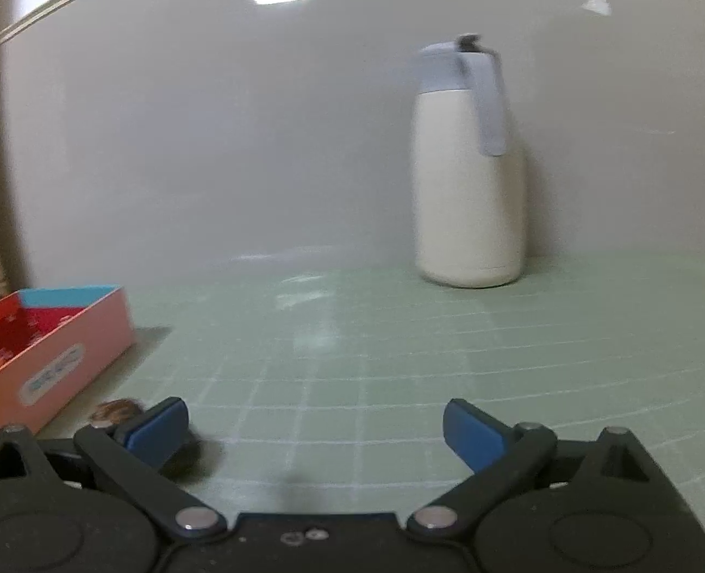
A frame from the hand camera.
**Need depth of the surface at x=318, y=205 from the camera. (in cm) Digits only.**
53.0

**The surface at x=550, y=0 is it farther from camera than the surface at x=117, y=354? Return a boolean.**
True

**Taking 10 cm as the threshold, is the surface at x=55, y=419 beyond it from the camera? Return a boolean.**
True

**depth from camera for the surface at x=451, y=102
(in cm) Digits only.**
36.3

